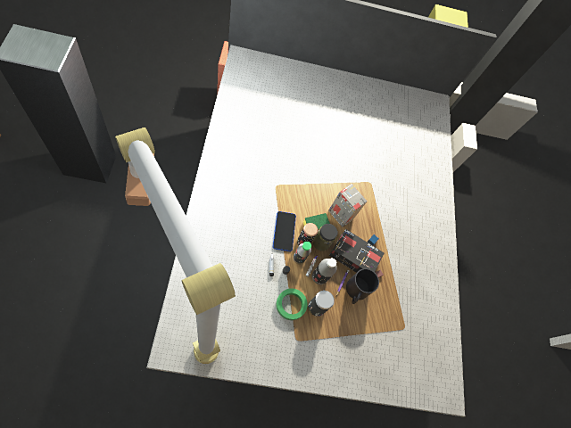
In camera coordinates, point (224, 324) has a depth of 1.5 m.
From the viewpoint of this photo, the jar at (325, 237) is 1.5 m away.
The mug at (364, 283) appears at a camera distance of 1.6 m.
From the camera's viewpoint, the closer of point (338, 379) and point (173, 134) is point (338, 379).
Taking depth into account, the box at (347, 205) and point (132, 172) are 0.8 m apart.
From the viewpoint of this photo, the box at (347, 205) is 1.6 m away.
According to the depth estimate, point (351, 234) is 1.6 m from the camera.
